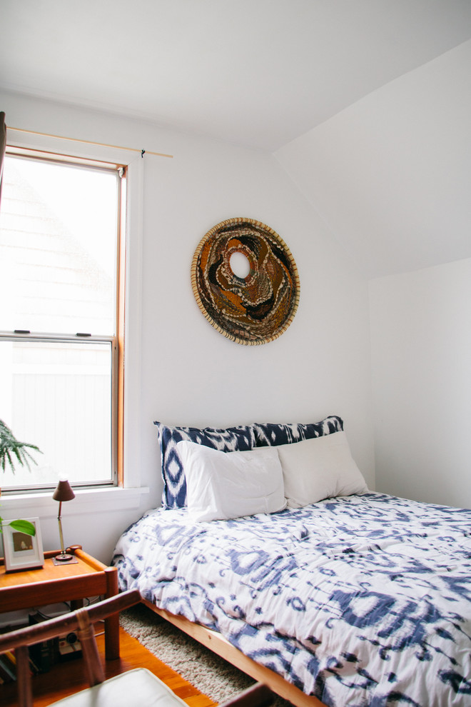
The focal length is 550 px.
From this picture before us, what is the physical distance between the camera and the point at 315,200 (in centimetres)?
405

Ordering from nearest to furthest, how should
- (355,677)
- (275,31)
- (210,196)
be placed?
(355,677) < (275,31) < (210,196)

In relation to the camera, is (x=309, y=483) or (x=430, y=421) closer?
(x=309, y=483)

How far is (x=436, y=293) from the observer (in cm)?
381

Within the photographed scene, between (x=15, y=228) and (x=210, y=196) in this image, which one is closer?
(x=15, y=228)

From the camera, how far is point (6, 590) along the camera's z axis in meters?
2.22

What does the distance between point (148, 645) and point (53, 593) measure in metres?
0.56

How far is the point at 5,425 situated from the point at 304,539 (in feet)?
4.98

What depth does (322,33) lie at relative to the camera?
2.51 meters

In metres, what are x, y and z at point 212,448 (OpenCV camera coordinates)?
(-0.13, 0.53, 3.04)

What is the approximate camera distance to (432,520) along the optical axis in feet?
8.72

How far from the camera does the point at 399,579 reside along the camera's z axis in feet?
6.04

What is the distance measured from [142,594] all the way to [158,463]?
769mm

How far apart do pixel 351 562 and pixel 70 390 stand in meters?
1.81

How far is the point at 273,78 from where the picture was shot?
114 inches

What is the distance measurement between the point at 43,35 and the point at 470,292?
2.84 m

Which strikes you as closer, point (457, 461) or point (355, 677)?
point (355, 677)

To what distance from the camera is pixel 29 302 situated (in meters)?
3.01

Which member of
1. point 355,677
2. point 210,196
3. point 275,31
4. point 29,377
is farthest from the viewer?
point 210,196

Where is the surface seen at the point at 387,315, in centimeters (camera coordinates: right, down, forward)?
(116, -29, 418)

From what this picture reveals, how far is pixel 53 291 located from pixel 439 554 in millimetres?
2339

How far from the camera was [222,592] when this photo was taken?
7.21 ft

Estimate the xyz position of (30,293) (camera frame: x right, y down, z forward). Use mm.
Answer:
(-1127, -331, 3018)
